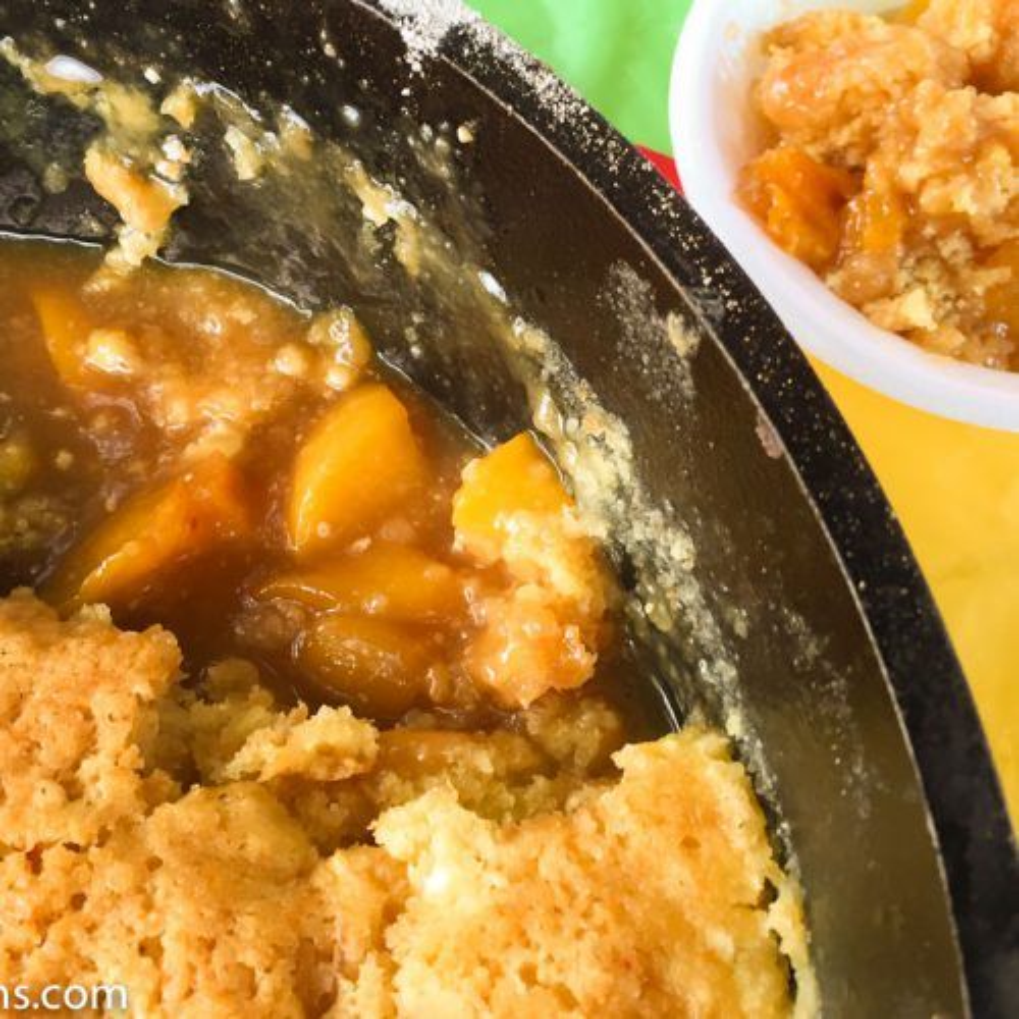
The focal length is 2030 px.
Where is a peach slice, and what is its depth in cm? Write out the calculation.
Pixel: (376, 585)
Edge pixels: (261, 585), (461, 587)
Span in pixels = sqrt((461 - 261)^2 + (587 - 585)^2) = 200 px
Actual span ≈ 4.6 cm
Depth = focal length * actual span / span in pixels = 2030 * 4.6 / 200 = 46.7 cm
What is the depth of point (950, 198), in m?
0.48
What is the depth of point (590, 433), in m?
0.45
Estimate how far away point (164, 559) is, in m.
0.47
